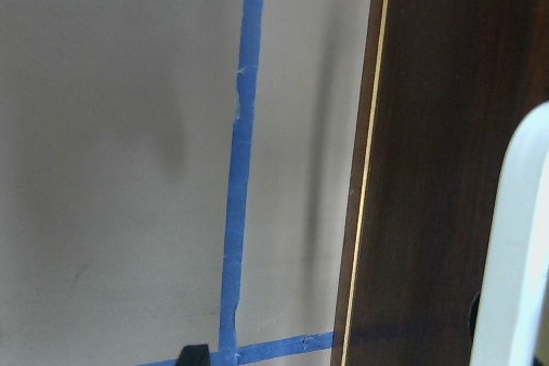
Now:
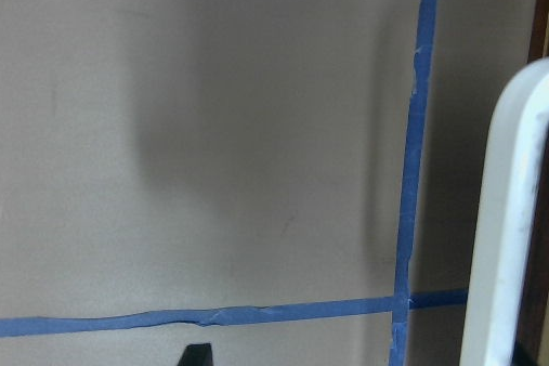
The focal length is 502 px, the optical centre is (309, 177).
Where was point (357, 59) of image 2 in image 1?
[168, 75]
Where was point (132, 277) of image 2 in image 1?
out of view
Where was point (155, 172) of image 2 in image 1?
out of view
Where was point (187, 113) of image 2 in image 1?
out of view
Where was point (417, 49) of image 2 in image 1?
[240, 69]
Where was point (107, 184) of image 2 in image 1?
out of view
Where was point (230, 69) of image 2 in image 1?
out of view
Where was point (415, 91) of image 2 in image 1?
[239, 116]
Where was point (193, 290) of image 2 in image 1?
out of view
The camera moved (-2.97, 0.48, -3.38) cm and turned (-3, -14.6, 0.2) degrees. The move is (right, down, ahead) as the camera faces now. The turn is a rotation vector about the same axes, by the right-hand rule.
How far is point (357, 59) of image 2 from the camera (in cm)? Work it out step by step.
In image 1: (168, 75)
Lens distortion: small
Corrected for the turn = (168, 75) rotated by (3, 14.6, -0.2) degrees = (298, 52)
Parallax in x = 298 − 357 = -59 px
Pixels from centre = 298 − 309 = -11 px
Depth = (focal length × move right − pixels from centre × move ahead) / parallax = (502 × (-2.97) − (-11) × (-3.38)) / (-59) = (-1490.94 − 37.18) / (-59) = -1528.12 / (-59) = 25.9 cm
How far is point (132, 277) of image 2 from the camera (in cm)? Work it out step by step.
In image 1: out of view, so can't triangulate
Estimated depth ≈ 26.0 cm
